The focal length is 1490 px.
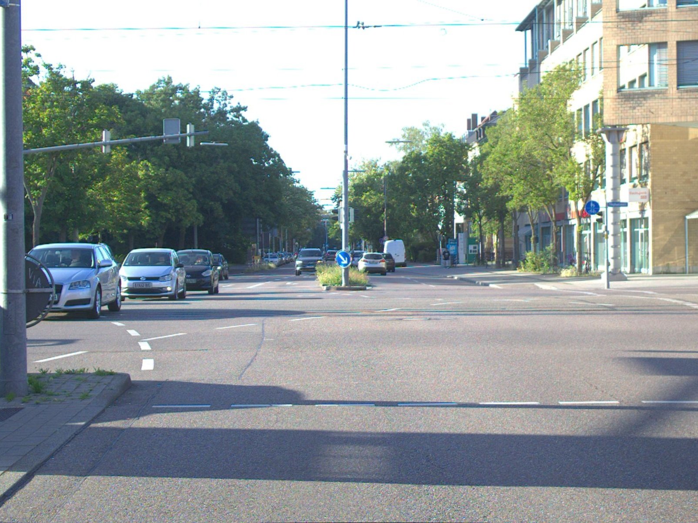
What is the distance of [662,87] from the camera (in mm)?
65279

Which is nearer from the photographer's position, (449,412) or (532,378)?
(449,412)

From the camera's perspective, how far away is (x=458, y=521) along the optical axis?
7.86m

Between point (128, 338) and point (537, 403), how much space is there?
9.82m

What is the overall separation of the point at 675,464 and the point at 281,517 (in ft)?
9.90

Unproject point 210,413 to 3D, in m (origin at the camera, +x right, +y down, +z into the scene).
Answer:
(-1.15, 1.25, 12.42)

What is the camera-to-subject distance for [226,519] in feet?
26.3

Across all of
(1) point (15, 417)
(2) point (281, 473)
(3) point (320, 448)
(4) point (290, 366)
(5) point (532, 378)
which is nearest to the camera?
(2) point (281, 473)

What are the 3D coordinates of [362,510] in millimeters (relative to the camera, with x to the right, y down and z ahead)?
(74, 1358, 8200)

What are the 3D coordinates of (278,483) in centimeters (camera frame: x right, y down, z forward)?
(-43, 135, 912)

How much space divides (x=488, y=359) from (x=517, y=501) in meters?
8.75

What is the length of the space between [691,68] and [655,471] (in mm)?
57711

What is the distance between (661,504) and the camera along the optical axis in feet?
27.5

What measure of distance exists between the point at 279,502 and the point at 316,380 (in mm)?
6660

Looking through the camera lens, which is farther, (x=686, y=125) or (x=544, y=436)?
(x=686, y=125)

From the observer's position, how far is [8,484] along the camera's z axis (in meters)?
9.08

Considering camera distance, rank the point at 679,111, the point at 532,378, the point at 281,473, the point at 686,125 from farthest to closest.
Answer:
the point at 686,125 > the point at 679,111 > the point at 532,378 > the point at 281,473

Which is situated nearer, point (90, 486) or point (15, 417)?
point (90, 486)

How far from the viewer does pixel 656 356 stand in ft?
56.7

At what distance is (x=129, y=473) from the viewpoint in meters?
9.50

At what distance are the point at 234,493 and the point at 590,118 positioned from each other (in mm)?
72459

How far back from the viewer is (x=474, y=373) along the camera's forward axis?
15.6 metres

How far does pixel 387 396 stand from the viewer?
44.3ft
